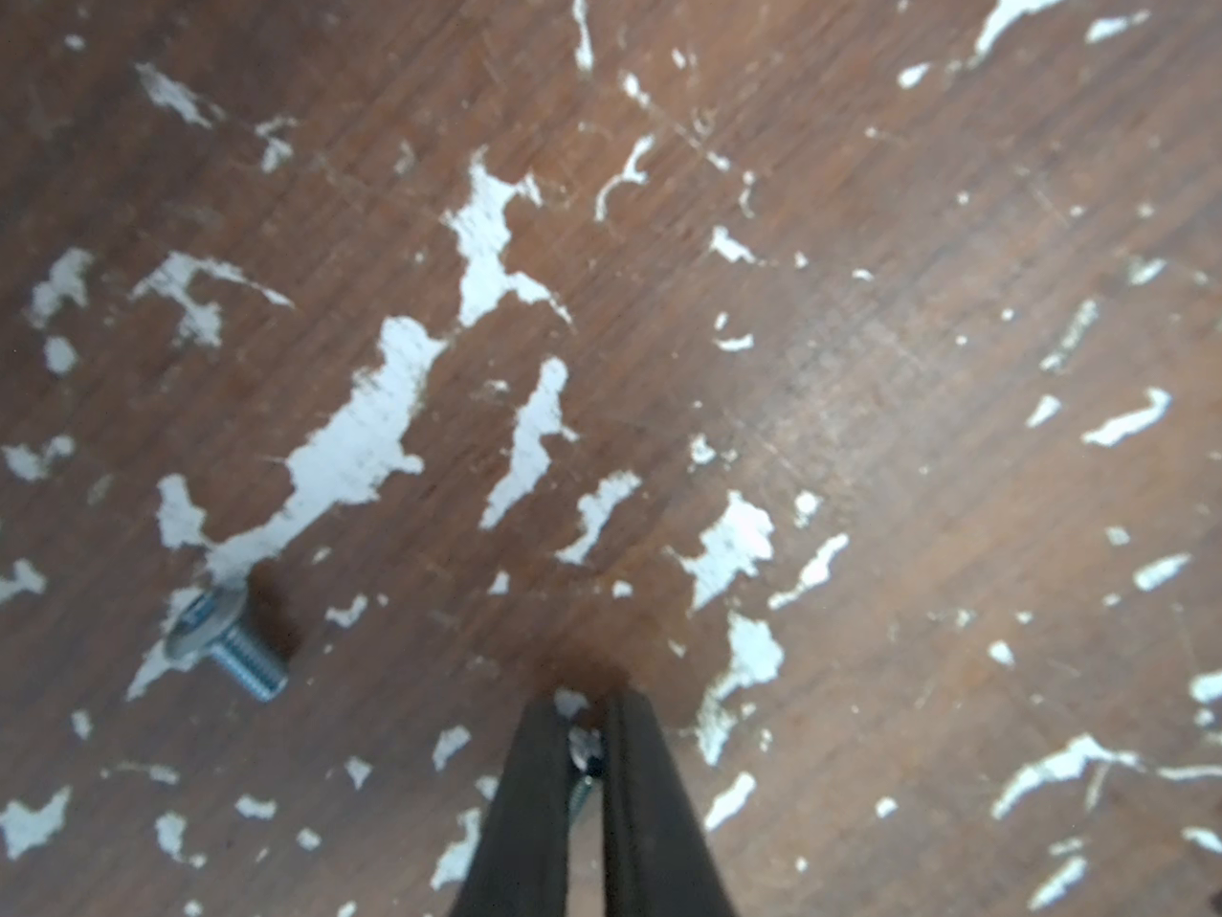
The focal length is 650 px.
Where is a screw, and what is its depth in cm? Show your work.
Location: (211, 629)
Edges: (181, 613), (276, 653)
Span in pixels = √((276 − 181)² + (653 − 613)²) = 103 px
Real span ≈ 1.3 cm
Depth = focal length × real span / span in pixels = 650 × 1.3 / 103 = 8.2 cm
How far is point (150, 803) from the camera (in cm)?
9.8
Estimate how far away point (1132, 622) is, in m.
0.094
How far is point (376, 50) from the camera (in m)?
0.074
